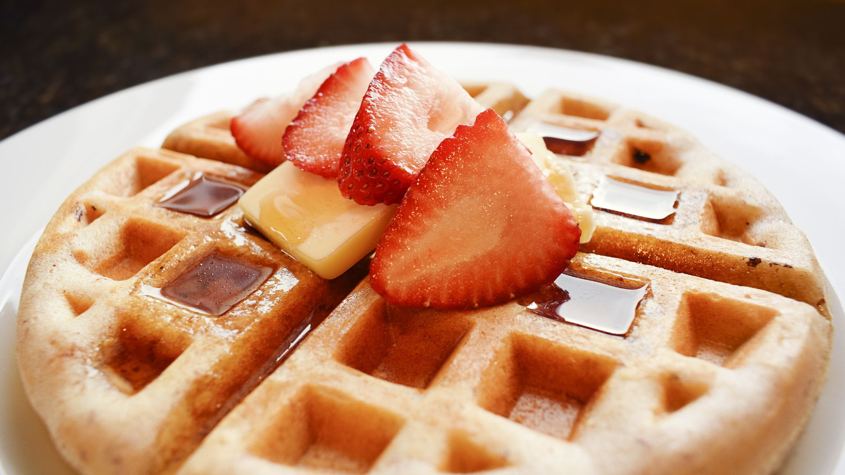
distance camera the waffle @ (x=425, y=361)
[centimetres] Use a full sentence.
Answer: The depth of the waffle @ (x=425, y=361) is 20.8cm.
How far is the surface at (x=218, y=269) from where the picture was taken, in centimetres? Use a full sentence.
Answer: The surface at (x=218, y=269) is at a depth of 22.2cm.
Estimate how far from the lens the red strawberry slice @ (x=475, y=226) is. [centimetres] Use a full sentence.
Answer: The range from the camera to the red strawberry slice @ (x=475, y=226) is 20.2cm.
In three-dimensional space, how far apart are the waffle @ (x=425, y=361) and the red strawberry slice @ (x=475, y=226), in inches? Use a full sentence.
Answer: In the real scene, the waffle @ (x=425, y=361) and the red strawberry slice @ (x=475, y=226) are separated by 1.3in, point to point.
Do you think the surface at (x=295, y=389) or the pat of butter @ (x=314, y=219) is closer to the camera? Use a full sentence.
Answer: Between the surface at (x=295, y=389) and the pat of butter @ (x=314, y=219), the lens is nearest to the surface at (x=295, y=389).
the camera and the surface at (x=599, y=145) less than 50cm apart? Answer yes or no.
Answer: yes
